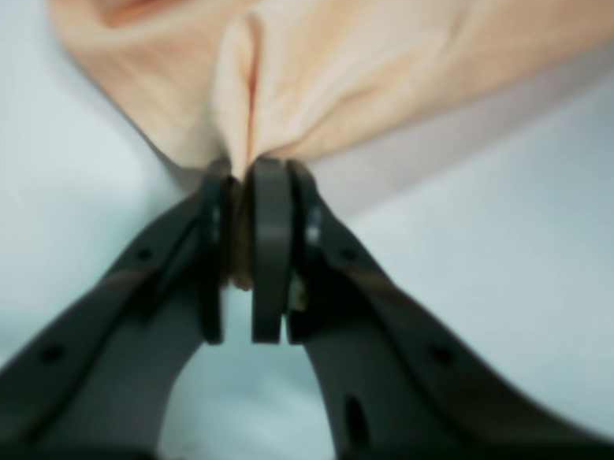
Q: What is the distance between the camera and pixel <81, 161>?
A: 22.6 centimeters
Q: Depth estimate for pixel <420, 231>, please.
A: 17.9 centimeters
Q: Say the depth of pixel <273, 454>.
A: 18.3 centimeters
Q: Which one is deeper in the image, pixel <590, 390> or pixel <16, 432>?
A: Pixel <590, 390>
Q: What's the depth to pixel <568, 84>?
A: 16.7 centimeters
